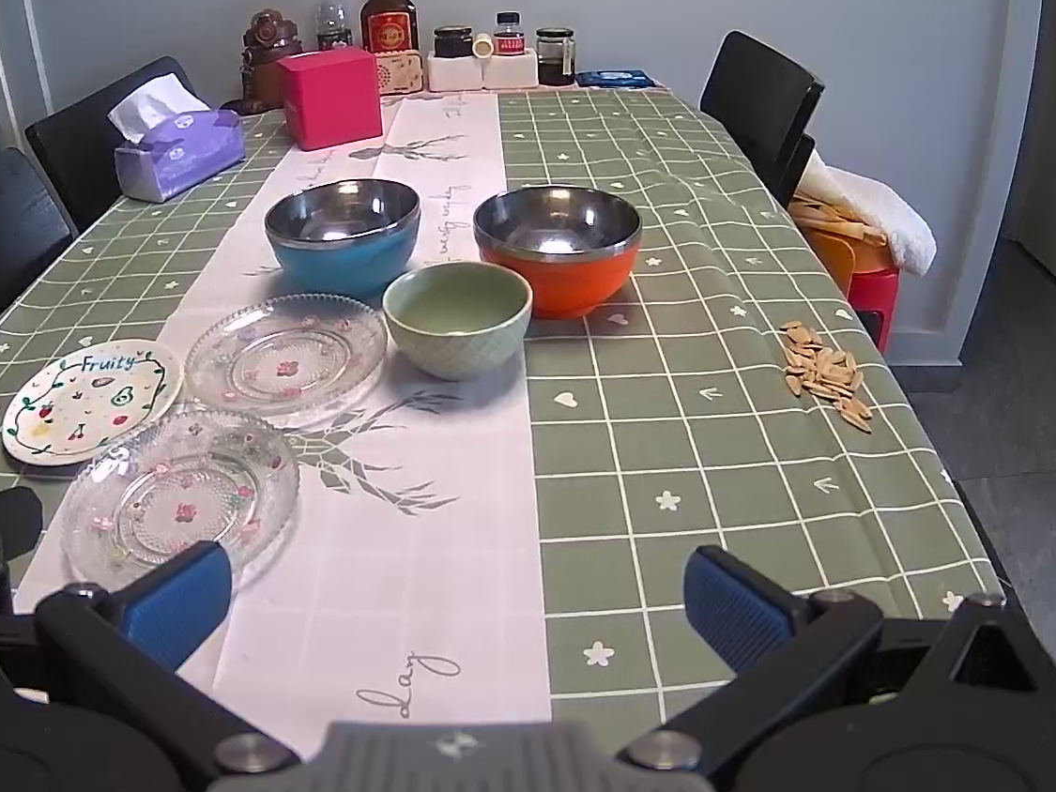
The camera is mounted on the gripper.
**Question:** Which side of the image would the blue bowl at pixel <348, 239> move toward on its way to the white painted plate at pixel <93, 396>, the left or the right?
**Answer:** Left.

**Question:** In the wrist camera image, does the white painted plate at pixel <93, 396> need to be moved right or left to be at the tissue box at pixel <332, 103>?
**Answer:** Right.

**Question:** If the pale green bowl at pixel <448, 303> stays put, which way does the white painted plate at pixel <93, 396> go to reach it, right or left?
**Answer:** Right.

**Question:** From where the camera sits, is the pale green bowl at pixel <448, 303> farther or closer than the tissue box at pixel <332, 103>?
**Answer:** Closer.

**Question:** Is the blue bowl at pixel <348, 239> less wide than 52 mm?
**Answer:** No.

